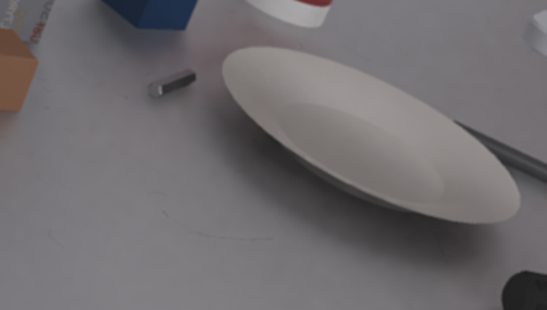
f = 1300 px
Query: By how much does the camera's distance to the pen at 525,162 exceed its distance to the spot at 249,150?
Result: 14 cm.
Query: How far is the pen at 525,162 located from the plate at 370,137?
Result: Best guess: 11 cm.
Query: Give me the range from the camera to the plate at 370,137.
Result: Maybe 70 cm.
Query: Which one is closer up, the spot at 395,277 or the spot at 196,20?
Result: The spot at 395,277 is in front.
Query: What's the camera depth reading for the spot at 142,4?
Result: Roughly 71 cm.
